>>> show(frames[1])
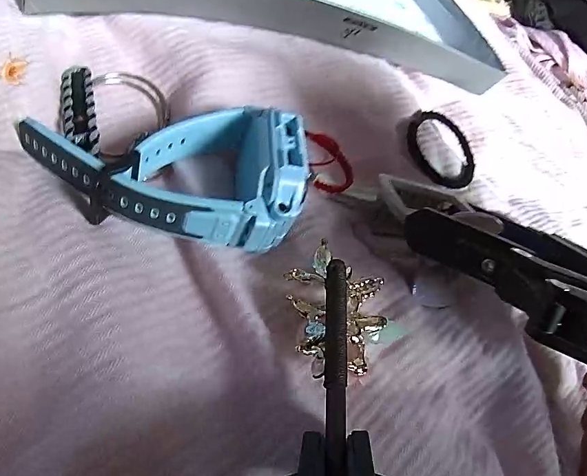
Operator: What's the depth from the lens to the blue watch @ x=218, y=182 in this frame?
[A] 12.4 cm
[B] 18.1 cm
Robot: B
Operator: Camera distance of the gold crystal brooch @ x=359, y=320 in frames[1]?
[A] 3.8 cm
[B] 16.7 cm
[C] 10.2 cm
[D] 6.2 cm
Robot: B
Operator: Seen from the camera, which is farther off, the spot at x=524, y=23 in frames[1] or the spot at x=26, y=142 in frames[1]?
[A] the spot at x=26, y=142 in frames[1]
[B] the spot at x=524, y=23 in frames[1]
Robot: B
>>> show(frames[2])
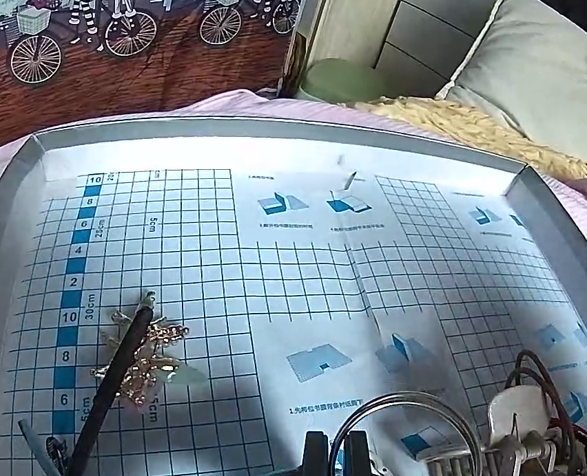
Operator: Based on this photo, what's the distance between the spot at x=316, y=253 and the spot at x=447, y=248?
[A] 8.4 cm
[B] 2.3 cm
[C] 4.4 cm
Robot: A
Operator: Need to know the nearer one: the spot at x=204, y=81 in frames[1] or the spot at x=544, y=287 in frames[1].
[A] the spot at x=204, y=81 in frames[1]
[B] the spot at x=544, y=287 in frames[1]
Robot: B
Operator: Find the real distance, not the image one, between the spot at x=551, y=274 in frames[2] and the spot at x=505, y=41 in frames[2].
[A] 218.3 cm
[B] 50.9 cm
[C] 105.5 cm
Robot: B
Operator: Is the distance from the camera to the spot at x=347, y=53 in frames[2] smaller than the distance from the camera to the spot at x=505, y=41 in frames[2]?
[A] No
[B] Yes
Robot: A
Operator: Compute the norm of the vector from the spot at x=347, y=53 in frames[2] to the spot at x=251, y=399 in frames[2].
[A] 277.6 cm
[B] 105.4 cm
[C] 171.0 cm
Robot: B
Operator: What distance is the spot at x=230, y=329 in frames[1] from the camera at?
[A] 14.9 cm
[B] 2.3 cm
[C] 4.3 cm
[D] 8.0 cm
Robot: A
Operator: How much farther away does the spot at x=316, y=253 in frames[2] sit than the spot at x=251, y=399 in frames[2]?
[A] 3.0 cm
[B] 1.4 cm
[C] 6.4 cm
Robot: C
